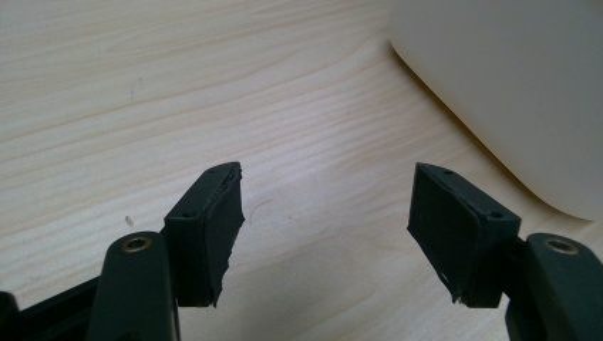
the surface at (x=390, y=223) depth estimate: 14 cm
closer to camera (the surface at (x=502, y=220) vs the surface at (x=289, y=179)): the surface at (x=502, y=220)
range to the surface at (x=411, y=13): 17 cm
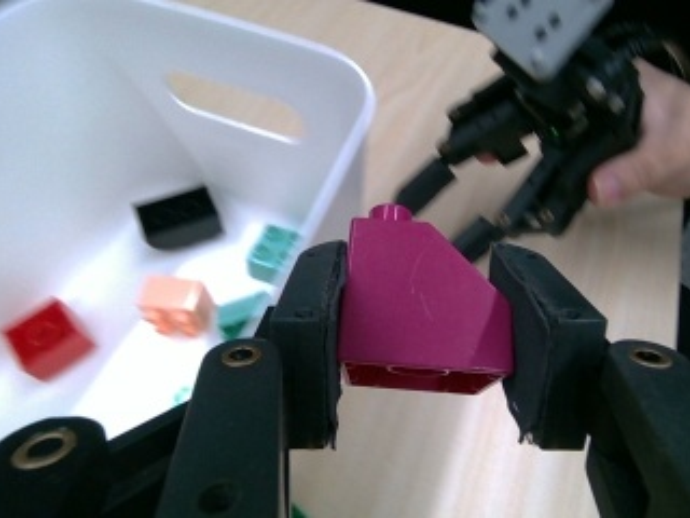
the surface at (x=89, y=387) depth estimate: 27 cm
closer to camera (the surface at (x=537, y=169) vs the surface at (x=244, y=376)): the surface at (x=244, y=376)
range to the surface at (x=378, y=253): 10 cm
